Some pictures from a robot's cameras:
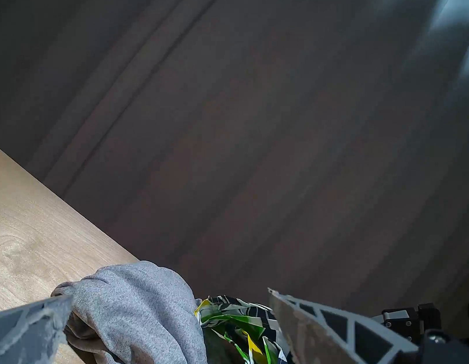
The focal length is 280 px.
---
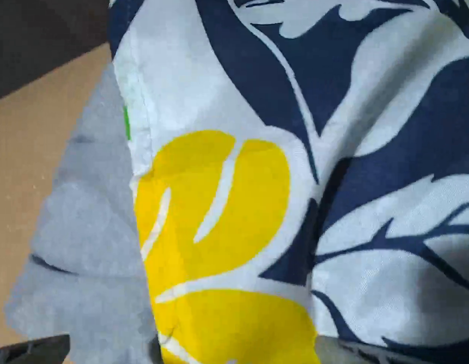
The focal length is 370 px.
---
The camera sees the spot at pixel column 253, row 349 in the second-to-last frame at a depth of 264 mm.
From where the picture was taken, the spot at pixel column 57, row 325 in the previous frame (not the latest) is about 81 mm away.
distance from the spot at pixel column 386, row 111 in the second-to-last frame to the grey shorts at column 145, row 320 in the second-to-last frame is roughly 1088 mm
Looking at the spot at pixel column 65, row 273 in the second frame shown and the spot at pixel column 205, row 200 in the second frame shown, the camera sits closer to the spot at pixel column 205, row 200 in the second frame shown.
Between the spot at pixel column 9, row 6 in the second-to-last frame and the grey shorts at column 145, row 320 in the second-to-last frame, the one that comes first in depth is the grey shorts at column 145, row 320 in the second-to-last frame.
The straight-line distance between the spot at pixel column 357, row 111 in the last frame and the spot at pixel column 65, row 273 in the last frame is 155 mm.
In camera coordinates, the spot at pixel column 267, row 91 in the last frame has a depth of 136 mm.
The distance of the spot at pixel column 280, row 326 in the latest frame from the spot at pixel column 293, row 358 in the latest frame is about 10 mm.
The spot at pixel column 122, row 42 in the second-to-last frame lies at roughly 867 mm from the camera.
